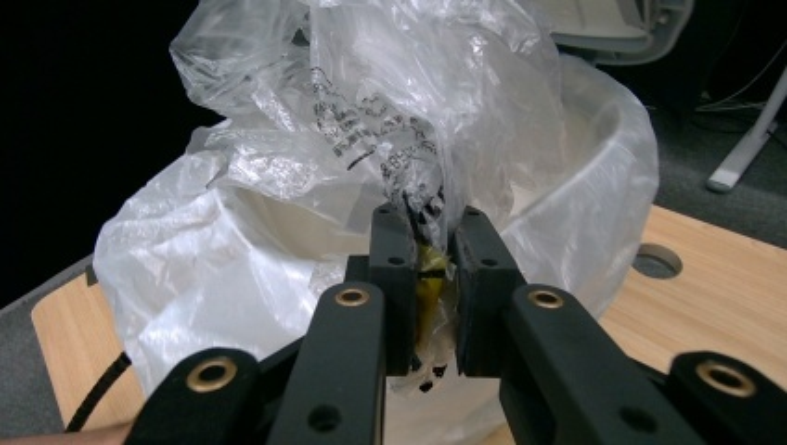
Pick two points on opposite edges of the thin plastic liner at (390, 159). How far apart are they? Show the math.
Physical size: about 25.8 cm
Opposite edges: (123, 206), (646, 115)
Apparent size = sqrt((646 - 123)^2 + (206 - 115)^2) = 531 px
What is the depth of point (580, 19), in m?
0.205
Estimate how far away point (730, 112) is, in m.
1.587
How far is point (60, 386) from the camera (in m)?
0.415
